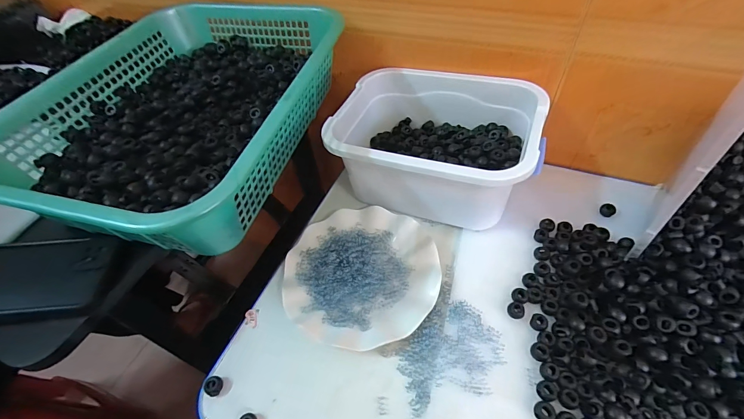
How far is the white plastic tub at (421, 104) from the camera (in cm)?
46.4
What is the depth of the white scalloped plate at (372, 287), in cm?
41.7
